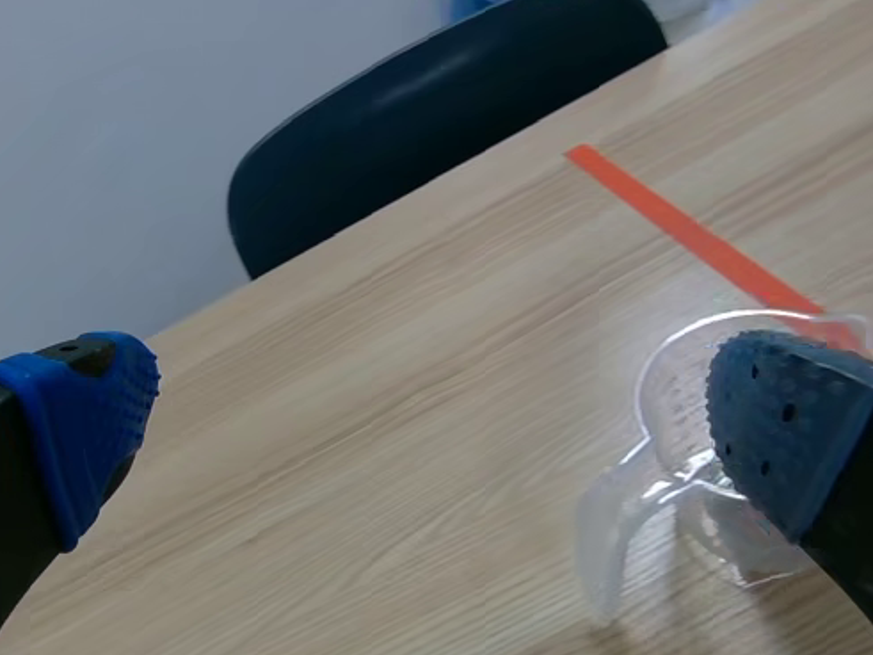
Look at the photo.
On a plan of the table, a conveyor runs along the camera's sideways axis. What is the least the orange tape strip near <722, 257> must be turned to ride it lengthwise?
66 degrees
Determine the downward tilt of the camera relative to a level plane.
43 degrees
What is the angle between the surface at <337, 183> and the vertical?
35 degrees
